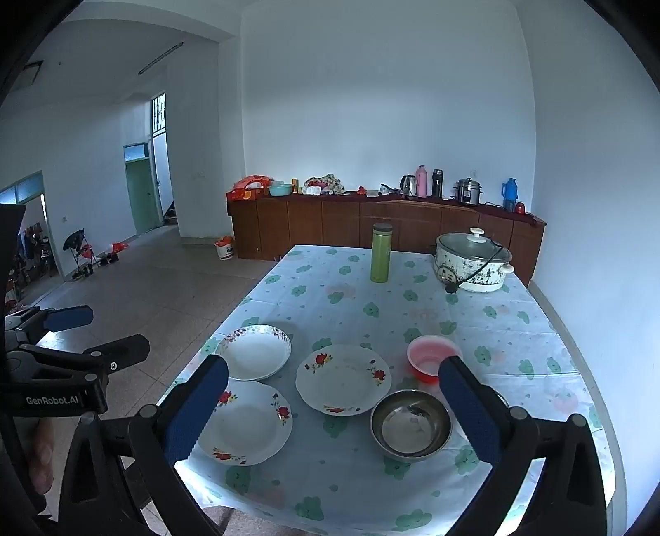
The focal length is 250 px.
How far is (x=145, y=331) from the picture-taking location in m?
1.819

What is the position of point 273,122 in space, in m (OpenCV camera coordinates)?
(-0.726, -1.982, 2.599)

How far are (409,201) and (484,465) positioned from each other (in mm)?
2363

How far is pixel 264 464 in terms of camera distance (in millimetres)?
316

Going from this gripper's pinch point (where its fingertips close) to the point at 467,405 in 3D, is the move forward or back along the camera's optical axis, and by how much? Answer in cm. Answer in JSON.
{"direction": "back", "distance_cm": 4.2}

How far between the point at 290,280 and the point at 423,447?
656 mm

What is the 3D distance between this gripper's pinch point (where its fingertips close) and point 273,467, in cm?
32.2

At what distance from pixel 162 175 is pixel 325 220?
5218 millimetres

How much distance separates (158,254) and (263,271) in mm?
2266

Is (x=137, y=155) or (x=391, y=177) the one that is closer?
(x=391, y=177)

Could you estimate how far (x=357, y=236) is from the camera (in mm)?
2609

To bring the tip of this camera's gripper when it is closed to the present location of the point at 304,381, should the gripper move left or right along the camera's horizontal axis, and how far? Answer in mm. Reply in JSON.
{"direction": "left", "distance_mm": 55}

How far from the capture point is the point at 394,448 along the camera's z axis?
316 millimetres

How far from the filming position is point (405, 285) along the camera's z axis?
80.4 cm

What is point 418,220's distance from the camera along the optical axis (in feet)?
7.732

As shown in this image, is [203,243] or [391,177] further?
[203,243]

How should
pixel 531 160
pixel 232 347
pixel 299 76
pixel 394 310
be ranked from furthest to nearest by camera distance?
pixel 299 76
pixel 531 160
pixel 394 310
pixel 232 347

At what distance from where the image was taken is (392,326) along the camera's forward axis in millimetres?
620

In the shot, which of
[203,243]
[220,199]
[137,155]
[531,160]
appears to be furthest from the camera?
[137,155]

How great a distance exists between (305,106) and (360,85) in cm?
69.6

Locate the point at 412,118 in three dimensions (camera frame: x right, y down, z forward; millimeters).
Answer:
(848, -1764, 2196)

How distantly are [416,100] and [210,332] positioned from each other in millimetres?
3017

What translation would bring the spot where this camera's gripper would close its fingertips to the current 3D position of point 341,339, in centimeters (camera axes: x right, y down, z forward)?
(1.9, 9.4, 45.5)

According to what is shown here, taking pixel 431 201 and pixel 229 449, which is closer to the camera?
pixel 229 449

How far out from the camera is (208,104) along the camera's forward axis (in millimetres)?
2576

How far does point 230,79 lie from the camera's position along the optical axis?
232.3cm

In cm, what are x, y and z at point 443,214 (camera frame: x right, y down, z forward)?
(107.9, -68.0, 225.2)
